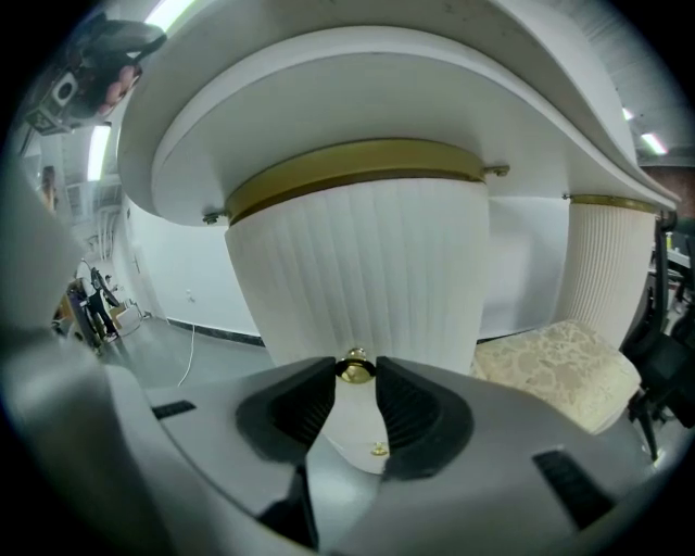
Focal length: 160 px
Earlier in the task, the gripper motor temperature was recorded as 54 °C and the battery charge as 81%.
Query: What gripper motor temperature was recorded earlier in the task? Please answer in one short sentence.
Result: The gripper motor temperature was recorded as 54 °C.
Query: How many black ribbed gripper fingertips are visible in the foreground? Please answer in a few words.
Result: Two fingertips
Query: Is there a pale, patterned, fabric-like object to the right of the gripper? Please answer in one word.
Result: Yes
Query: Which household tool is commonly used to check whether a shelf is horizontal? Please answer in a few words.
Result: A spirit level
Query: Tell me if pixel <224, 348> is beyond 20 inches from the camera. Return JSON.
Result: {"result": true}
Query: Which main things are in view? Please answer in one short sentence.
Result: The view includes a gripper, white fluted furniture with gold trim, small gold knobs, a pale patterned object, ceiling lights and a white cable.
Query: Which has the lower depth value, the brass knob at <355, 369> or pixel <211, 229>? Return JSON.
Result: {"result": "brass knob at <355, 369>"}
